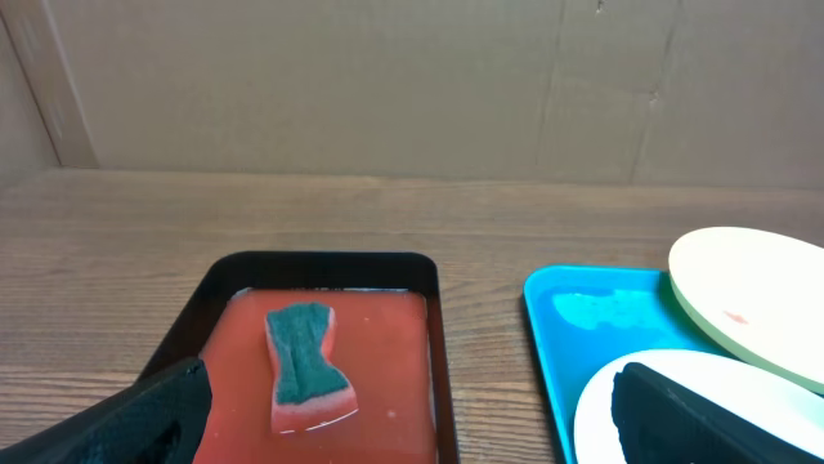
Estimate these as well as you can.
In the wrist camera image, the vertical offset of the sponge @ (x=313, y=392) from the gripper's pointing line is 12.6 cm down.
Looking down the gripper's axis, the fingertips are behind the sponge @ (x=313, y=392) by 11.4 cm.
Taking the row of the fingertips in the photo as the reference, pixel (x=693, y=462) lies below it.
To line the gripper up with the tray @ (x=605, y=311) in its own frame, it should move 16.8 cm right and 14.8 cm down.
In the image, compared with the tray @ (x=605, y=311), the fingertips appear lower.
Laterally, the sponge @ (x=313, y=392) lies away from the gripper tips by 6.0 cm left.
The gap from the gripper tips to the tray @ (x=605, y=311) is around 31.8 cm.
